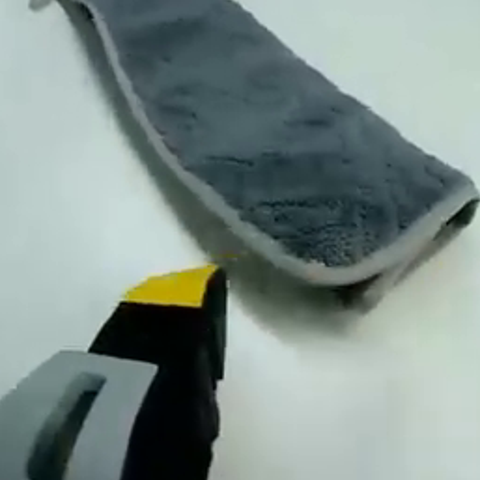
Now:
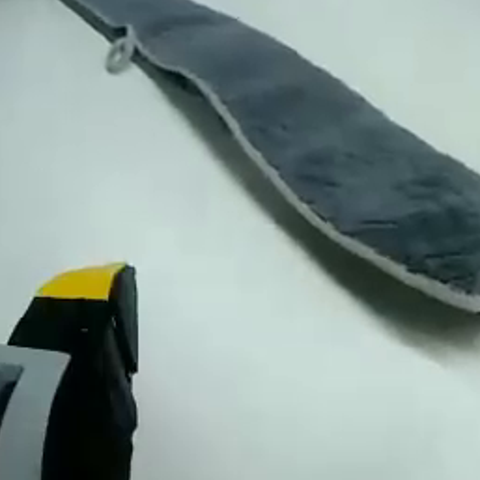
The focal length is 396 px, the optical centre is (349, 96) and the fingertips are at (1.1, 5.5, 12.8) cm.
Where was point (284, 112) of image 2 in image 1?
[175, 45]
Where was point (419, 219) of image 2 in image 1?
[273, 159]
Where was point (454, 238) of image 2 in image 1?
[310, 186]
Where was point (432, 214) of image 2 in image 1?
[293, 155]
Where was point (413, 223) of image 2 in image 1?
[265, 163]
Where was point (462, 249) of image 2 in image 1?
[309, 199]
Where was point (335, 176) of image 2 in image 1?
[199, 108]
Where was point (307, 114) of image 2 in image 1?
[198, 47]
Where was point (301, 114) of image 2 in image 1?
[192, 47]
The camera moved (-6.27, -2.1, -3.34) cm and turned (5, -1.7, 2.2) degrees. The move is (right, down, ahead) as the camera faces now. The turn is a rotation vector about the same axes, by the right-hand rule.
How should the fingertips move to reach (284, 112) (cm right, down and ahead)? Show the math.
In image 1: (175, 45)
Lens distortion: too large to triangulate
Estimated depth ≈ 28.6 cm
Right of the camera = (x - centre x) * depth / focal length = (284 - 349) * 28.6 / 396 = -4.7 cm
Down from the camera = (y - centre y) * depth / focal length = (112 - 96) * 28.6 / 396 = 1.2 cm
Offset = (right, down, depth) - fingertips = (-4.7, 1.2, 28.6) - (1.1, 5.5, 12.8) = (-5.8, -4.3, 15.8) cm
Is that point where the fingertips would close? no
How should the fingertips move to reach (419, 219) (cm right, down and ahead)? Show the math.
In image 1: (273, 159)
Lens distortion: small
With the camera's turn undone = (273, 159) rotated by (-5, 1.7, -2.2) degrees = (287, 197)
Shift in x = 287 - 419 = -132 px
Pixels from centre = 287 - 349 = -62 px
Depth = (focal length * move right - pixels from centre * move ahead) / shift = (396 * (-6.27) - (-62) * (-3.34)) / (-132) = (-2482.92 - 207.08) / (-132) = -2690 / (-132) = 20.4 cm
Right of the camera ≈ 3.8 cm
Down from the camera ≈ 6.6 cm
Offset = (right, down, depth) - fingertips = (3.8, 6.6, 20.4) - (1.1, 5.5, 12.8) = (2.7, 1.1, 7.6) cm
Is that point where the fingertips would close? no
